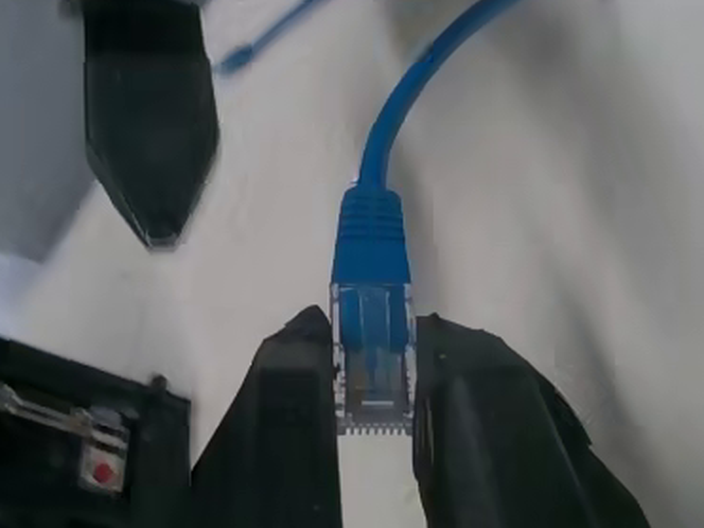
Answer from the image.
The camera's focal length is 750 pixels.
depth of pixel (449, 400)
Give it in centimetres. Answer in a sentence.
The distance from the camera to pixel (449, 400) is 7.8cm.

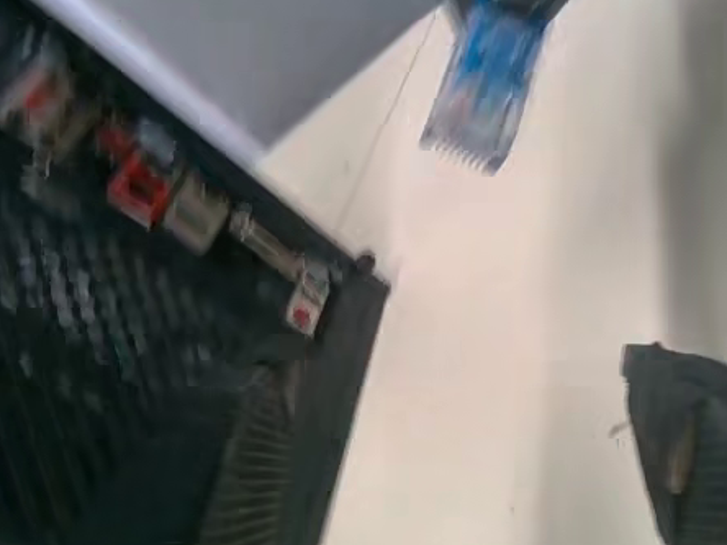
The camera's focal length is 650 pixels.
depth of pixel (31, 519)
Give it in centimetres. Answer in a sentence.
The distance from the camera to pixel (31, 519) is 17.4cm.

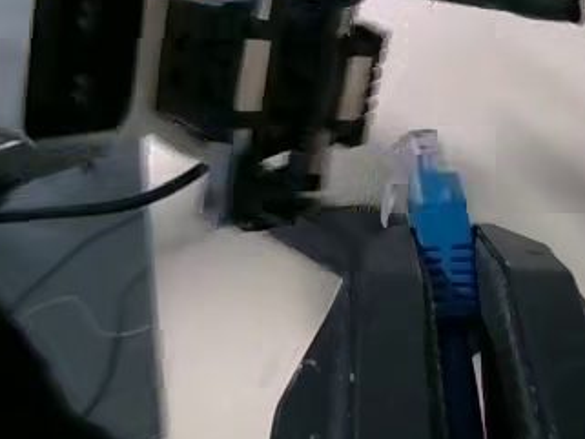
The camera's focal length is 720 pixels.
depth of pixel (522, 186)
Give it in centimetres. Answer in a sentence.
The distance from the camera to pixel (522, 186) is 24.1cm.

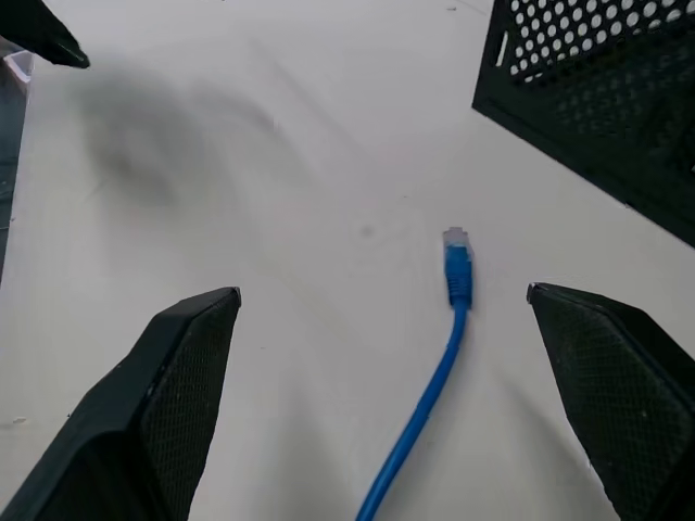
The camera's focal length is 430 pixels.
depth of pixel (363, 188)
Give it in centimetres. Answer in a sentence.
The distance from the camera to pixel (363, 188) is 23.0cm.

